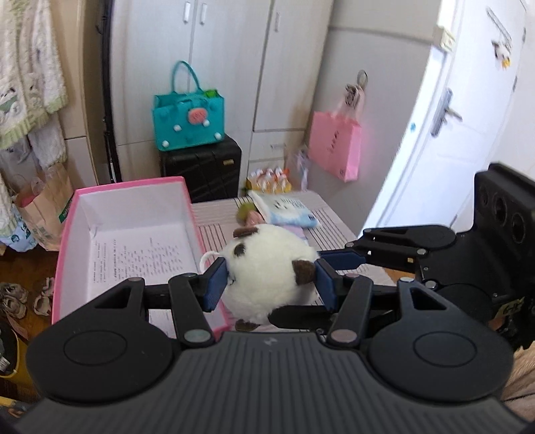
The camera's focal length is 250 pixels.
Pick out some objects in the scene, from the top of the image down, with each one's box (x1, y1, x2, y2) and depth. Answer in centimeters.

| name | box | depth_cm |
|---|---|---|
| white wardrobe | [110, 0, 333, 182] | 103.6 |
| white door | [254, 0, 333, 131] | 99.8 |
| white door | [111, 0, 195, 146] | 75.4 |
| white door | [192, 0, 271, 185] | 90.8 |
| teal felt bag | [152, 61, 225, 151] | 89.9 |
| pink gift bag | [308, 112, 361, 182] | 111.2 |
| black suitcase | [159, 136, 241, 203] | 104.6 |
| pink white box | [52, 177, 230, 337] | 41.1 |
| white blue snack bag | [248, 191, 320, 228] | 49.1 |
| green plush toy | [236, 202, 258, 223] | 49.2 |

